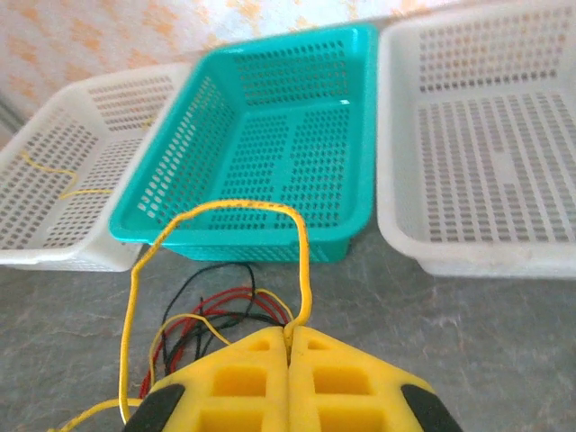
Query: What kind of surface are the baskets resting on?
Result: A grey, stone-like surface
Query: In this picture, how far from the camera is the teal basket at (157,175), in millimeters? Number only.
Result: 412
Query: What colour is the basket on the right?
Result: White
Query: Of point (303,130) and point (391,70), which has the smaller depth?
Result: point (391,70)
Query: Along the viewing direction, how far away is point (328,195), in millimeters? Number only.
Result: 436
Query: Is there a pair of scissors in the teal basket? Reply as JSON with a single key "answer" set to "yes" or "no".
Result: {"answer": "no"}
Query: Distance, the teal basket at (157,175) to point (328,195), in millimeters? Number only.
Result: 205
